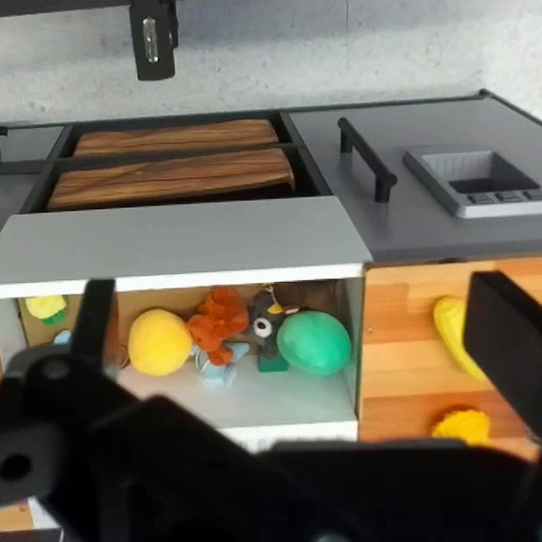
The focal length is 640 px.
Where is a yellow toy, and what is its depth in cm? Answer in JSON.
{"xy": [157, 332], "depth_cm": 69.1}
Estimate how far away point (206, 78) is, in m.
1.09
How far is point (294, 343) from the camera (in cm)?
63.8
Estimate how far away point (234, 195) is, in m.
0.79
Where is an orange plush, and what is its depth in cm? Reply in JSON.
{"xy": [220, 321], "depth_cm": 68.0}
